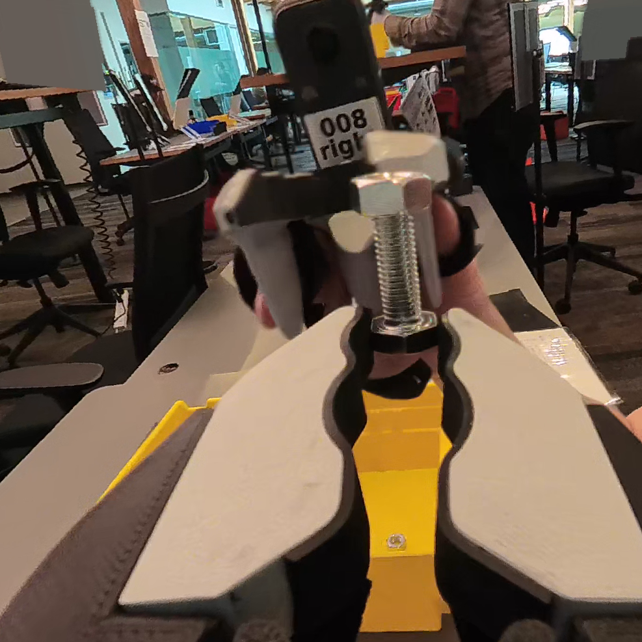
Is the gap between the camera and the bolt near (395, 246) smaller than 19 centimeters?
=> yes
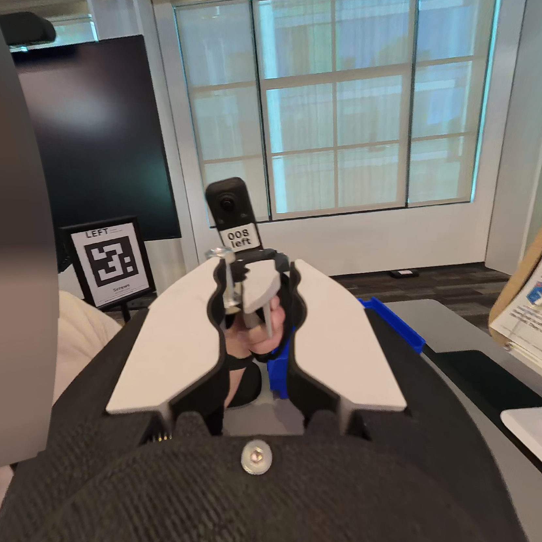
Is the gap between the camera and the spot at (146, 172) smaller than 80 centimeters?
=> no
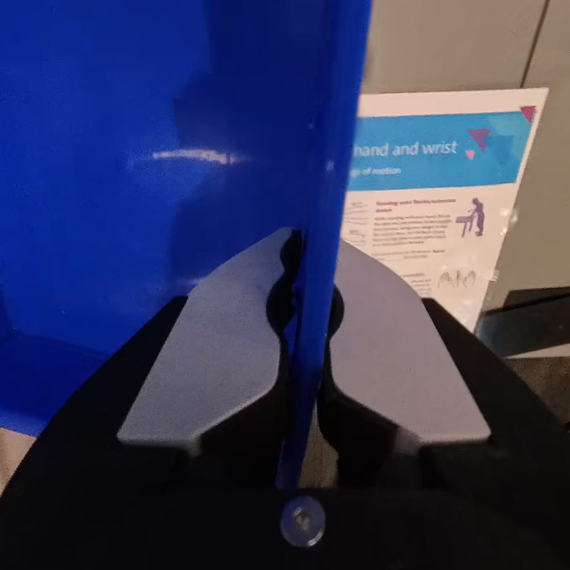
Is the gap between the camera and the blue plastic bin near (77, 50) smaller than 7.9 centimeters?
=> no
